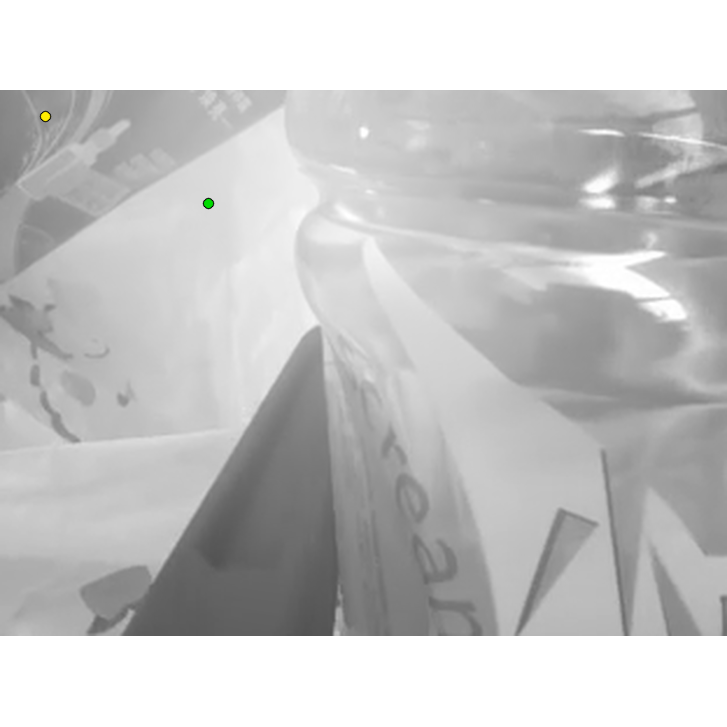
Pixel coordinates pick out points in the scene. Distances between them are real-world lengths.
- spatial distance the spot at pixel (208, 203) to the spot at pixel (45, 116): 120 mm
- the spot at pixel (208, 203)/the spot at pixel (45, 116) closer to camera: the spot at pixel (45, 116)
